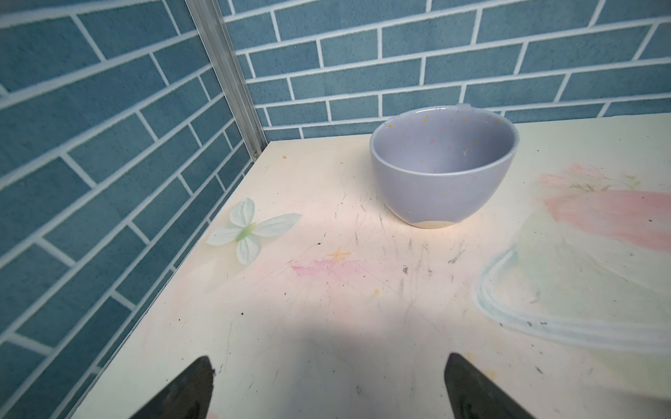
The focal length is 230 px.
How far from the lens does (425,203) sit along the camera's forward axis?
19.6 cm

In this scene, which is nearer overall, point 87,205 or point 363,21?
point 87,205

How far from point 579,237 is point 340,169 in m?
0.258

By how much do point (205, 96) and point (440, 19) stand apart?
36.1 centimetres

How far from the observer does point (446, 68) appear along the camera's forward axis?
0.330m

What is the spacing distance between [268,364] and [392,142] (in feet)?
0.779

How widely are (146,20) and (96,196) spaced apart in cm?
22.3

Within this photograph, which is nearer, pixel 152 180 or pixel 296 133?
pixel 152 180

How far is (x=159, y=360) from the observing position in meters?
0.193

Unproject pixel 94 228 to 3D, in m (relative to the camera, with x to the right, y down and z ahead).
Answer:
(-0.264, 0.004, 0.266)

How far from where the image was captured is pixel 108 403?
17.8cm

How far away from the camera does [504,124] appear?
0.211 meters

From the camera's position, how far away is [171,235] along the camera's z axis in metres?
0.337

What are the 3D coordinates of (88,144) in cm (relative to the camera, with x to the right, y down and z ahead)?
(-26.3, -8.4, 25.9)

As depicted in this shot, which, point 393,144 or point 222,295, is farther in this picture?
point 393,144

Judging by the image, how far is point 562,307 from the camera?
0.169m

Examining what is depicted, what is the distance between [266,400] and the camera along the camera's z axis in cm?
16.1

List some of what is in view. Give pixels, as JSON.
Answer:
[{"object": "lavender cup", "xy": [443, 167]}]
